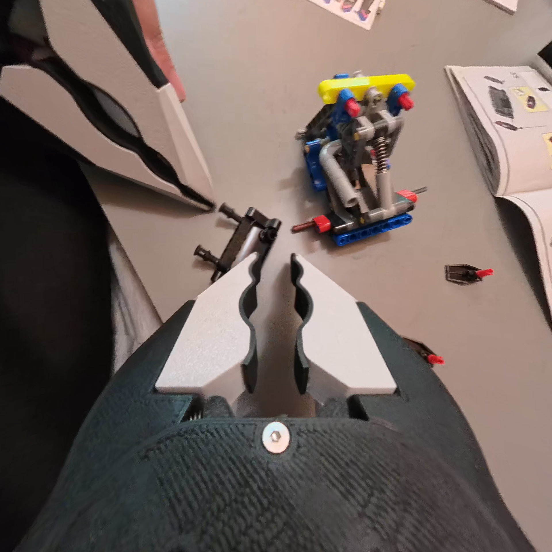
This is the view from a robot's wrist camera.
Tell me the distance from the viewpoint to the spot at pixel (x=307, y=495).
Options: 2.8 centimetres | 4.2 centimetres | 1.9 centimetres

4.2 centimetres

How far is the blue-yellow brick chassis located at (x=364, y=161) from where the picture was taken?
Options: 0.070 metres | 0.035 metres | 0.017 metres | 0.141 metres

0.141 metres

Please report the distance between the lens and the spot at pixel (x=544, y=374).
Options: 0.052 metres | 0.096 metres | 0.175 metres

0.175 metres

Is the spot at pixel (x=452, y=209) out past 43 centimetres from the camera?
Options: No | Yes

No

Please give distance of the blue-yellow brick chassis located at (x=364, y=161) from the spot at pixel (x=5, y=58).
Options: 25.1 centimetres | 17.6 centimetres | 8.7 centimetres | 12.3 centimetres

17.6 centimetres

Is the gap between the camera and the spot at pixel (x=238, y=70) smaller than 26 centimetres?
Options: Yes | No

Yes

